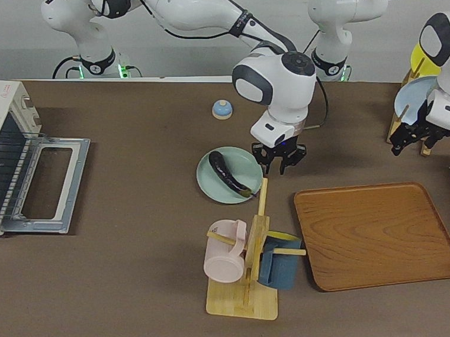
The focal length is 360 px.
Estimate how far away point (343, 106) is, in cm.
118.4
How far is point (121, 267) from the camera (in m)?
0.88
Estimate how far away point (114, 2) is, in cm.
81.7
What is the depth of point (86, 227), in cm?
93.0
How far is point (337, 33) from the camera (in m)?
1.18
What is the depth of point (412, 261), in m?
0.89
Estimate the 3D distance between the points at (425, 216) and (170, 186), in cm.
68.6
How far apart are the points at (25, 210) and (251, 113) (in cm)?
70.6
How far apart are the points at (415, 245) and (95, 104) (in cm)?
100.8
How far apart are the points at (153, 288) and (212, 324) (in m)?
0.16
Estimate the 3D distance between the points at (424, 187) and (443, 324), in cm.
36.0
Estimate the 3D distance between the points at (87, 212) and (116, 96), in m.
0.42
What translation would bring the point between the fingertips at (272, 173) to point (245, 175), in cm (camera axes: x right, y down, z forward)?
-6.8, 0.8, 4.7
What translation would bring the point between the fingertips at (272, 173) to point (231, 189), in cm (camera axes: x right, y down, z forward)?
-11.0, 4.4, 1.1
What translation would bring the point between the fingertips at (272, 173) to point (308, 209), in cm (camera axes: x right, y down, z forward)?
9.2, 9.4, -1.9
